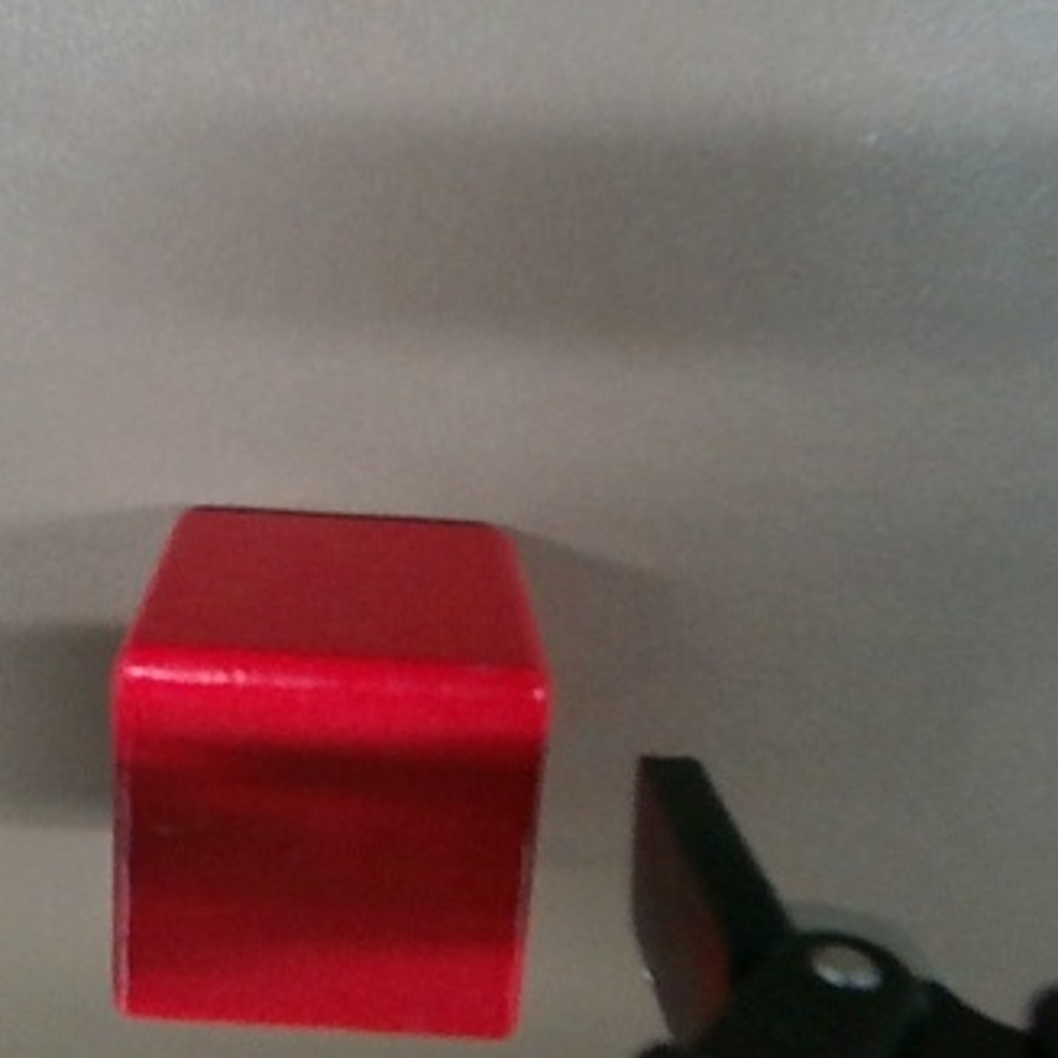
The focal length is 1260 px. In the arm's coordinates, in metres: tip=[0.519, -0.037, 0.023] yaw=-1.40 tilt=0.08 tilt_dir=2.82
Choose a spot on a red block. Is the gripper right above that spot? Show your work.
Red block: pixel (325, 813)
Spot straight below the gripper: (270, 834)
Gap right in the image ≈ 0.009 m
Gap up in the image ≈ 0.013 m
Image right, in the arm's axes = (cos(yaw), sin(yaw)) = (cos(-1.40), sin(-1.40)) = (0.170, -0.985)
Image up, in the arm's axes = (-sin(yaw), cos(yaw)) = (0.985, 0.170)
Move = gap right · image right + gap up · image up = 0.009 · (0.170, -0.985) + 0.013 · (0.985, 0.170) = (0.014, -0.007) m
Goal = tip + move = (0.519, -0.037) + (0.014, -0.007) = (0.533, -0.044) m
Distance to move = √(0.014² + (-0.007)²) = 0.016 m
Lined up (within 0.02 m)? 0.016 < 0.02, so yes
